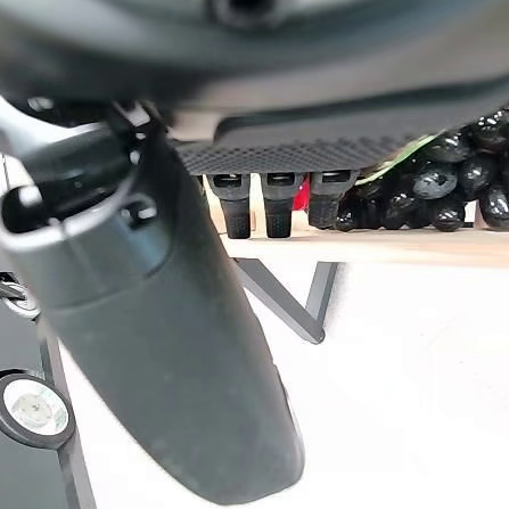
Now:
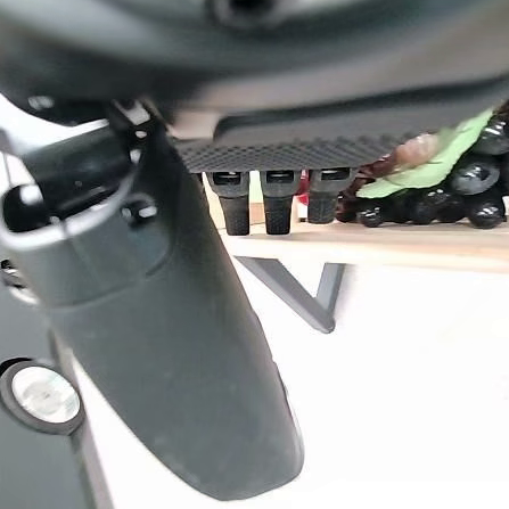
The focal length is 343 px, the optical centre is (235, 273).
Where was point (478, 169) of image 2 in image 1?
[437, 175]
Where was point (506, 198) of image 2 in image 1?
[468, 205]
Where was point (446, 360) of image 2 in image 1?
[431, 370]
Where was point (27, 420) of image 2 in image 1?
[16, 433]
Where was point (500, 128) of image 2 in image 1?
[456, 138]
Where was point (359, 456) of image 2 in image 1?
[346, 467]
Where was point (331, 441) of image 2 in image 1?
[319, 452]
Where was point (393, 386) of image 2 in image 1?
[379, 396]
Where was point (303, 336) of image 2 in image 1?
[292, 347]
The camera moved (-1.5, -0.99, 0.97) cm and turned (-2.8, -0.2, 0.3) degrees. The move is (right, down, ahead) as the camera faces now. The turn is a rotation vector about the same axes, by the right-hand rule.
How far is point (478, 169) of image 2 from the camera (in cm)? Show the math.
Match in image 1: (437, 175)
Lens distortion: small
Corrected for the turn = (437, 175) rotated by (2.8, 0.2, -0.3) degrees = (441, 155)
Parallax in x = 441 − 478 = -37 px
Pixels from centre = 441 − 235 = 206 px
Depth = (focal length × move right − pixels from centre × move ahead) ÷ parallax = (343 × (-1.5) − 206 × 0.97) ÷ (-37) = (-514.5 − 199.82) ÷ (-37) = -714.32 ÷ (-37) = 19.3 cm
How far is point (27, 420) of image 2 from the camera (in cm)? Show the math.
Match in image 1: (16, 433)
Lens distortion: small
Corrected for the turn = (16, 433) rotated by (2.8, 0.2, -0.3) degrees = (23, 414)
Parallax in y = 414 − 420 = -6 px, too small to triangulate
Estimated depth ≈ 66.4 cm
